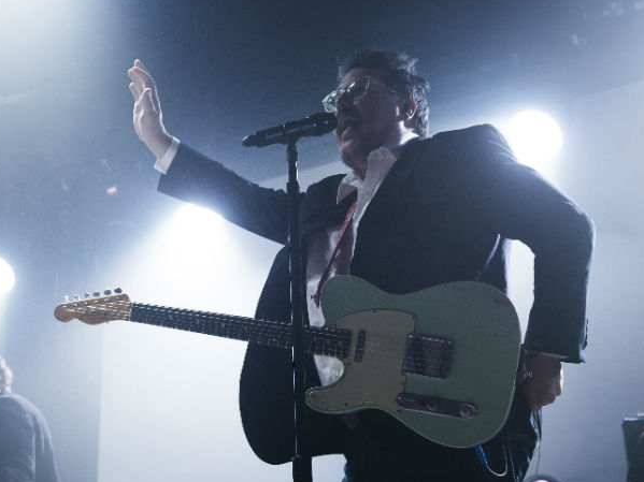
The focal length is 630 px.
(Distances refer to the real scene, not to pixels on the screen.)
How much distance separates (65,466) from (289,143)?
19.0 feet

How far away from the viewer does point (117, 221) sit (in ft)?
22.3

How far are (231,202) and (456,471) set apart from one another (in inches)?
50.2

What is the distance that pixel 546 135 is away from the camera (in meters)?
5.58

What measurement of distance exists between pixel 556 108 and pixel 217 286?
3637 mm

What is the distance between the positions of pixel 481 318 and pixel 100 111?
190 inches

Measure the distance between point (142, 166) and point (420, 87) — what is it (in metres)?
4.39

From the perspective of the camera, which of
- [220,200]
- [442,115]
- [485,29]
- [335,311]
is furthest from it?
[442,115]

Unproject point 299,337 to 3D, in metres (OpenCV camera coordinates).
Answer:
(-0.07, 0.27, 1.78)

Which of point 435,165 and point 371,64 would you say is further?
point 371,64

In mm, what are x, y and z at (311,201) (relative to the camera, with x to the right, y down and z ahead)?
(-42, -149, 2358)

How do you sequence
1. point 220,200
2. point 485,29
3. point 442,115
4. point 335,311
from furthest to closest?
1. point 442,115
2. point 485,29
3. point 220,200
4. point 335,311

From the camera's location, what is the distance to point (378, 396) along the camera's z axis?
175cm

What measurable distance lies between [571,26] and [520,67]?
485 mm

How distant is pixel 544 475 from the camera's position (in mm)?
4936

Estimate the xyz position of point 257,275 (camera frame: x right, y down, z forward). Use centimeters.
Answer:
(-67, 36, 649)

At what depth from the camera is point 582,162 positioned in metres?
5.44

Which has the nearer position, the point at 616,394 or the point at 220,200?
the point at 220,200

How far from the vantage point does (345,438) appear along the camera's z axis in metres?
1.90

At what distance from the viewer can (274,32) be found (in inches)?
184

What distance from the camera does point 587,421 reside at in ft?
16.5

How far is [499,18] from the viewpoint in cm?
470
